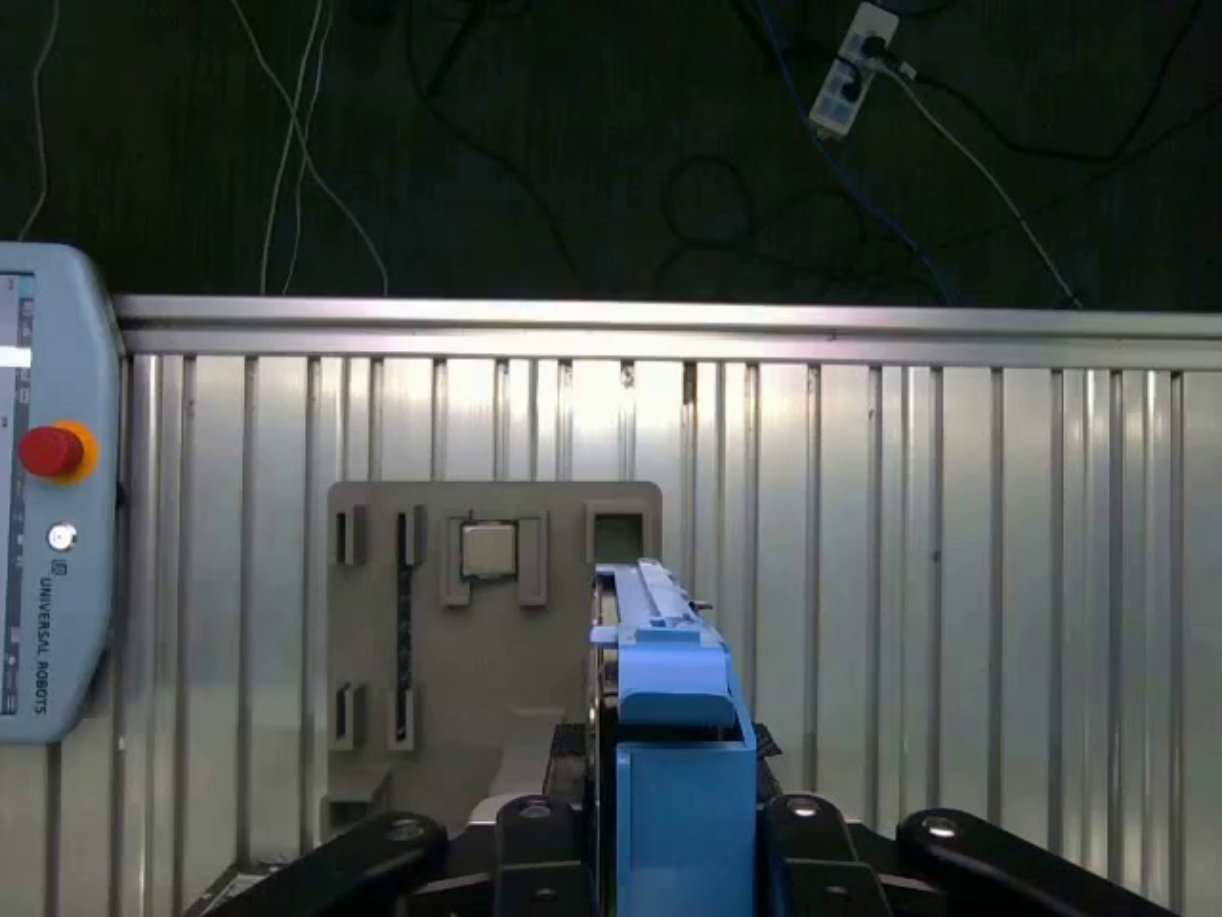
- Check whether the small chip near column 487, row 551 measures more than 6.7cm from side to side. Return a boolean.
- False
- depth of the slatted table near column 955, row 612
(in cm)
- About 48.7cm
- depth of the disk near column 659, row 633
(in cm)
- About 13.8cm
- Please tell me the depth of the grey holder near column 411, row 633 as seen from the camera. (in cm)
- About 47.0cm
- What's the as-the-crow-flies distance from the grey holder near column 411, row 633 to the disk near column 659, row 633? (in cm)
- About 36.4cm
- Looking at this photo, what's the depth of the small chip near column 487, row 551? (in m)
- About 0.463m
